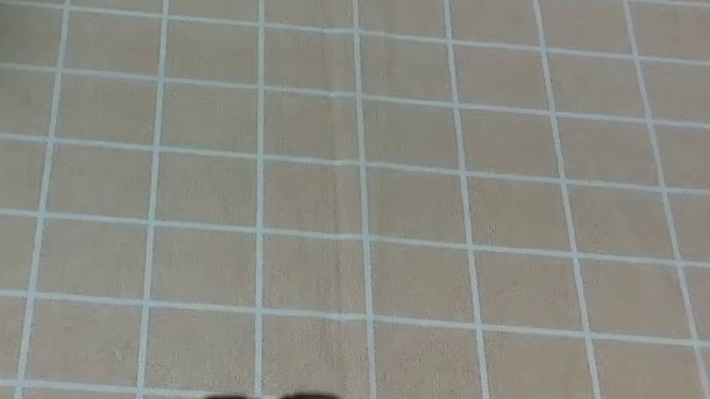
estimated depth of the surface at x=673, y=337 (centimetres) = 55.9
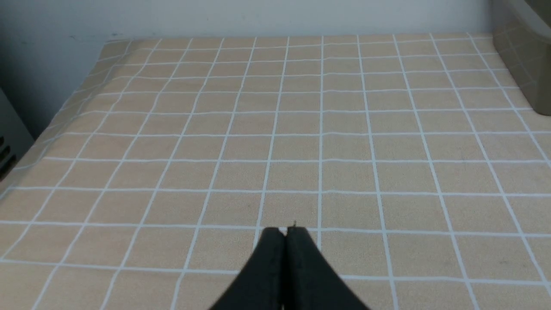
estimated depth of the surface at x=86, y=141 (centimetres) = 40.2
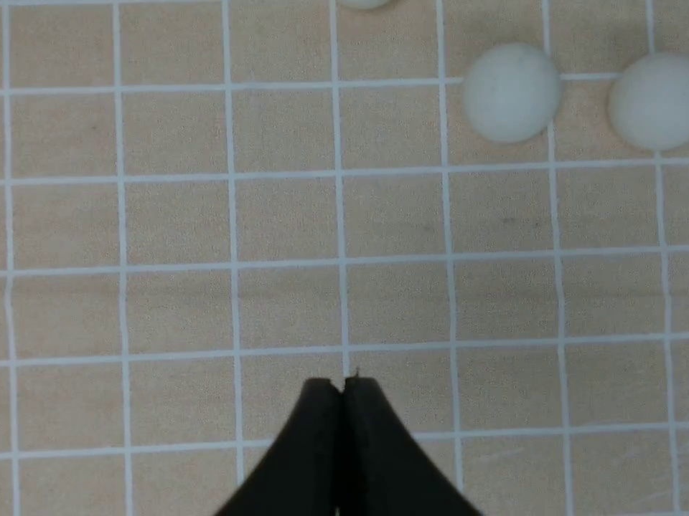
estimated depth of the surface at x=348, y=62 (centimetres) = 28.9
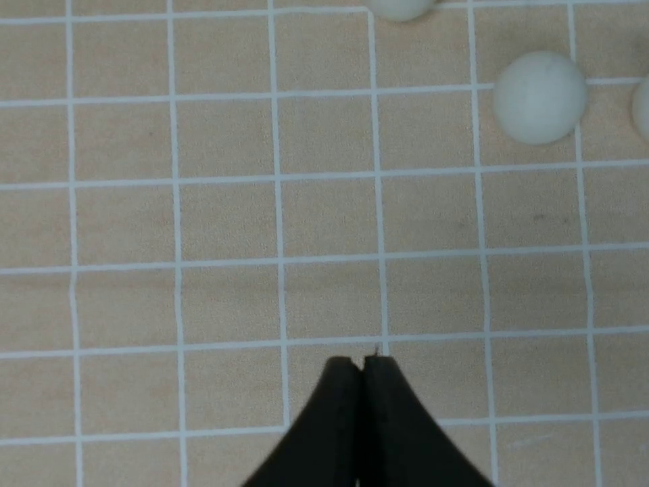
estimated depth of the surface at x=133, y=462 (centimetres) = 28.3
